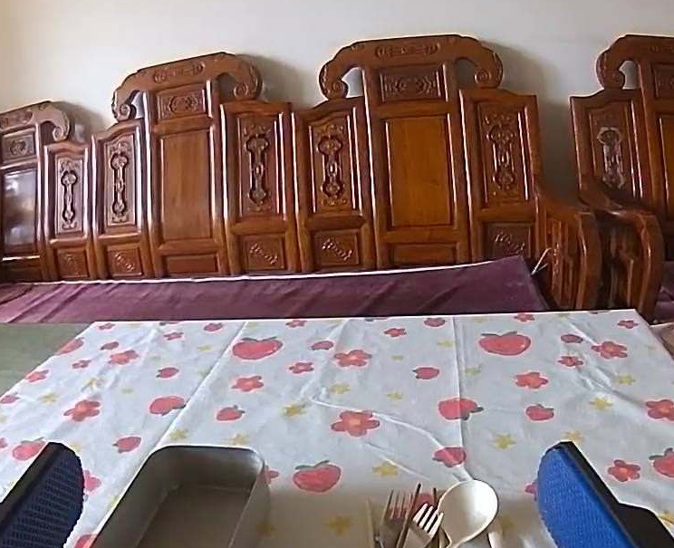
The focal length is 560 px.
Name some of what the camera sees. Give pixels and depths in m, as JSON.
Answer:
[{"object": "strawberry-print tablecloth", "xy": [361, 391], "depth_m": 0.718}, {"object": "empty grey metal tin", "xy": [177, 543], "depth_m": 0.463}]

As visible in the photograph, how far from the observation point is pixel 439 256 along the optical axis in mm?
1536

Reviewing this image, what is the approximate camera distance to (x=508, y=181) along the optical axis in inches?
58.29

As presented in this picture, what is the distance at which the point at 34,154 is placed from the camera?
5.847 ft

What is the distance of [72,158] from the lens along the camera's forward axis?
5.750 ft

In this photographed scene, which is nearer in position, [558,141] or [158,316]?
[158,316]

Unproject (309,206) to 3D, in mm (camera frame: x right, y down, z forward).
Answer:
(-79, -195, 1597)

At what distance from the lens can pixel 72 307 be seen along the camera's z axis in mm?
1477

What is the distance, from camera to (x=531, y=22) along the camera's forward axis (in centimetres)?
143.1

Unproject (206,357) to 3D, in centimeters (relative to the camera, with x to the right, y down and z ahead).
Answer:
(-20.5, 13.0, 85.3)

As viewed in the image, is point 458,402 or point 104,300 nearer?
point 458,402

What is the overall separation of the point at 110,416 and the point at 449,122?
1.186 metres

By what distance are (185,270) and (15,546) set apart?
1.666 m

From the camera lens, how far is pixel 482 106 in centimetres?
147.2

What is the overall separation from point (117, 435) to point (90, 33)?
156.1 cm

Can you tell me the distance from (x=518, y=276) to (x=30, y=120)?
5.619 feet

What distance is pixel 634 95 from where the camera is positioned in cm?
137.5

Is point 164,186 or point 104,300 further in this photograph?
point 164,186
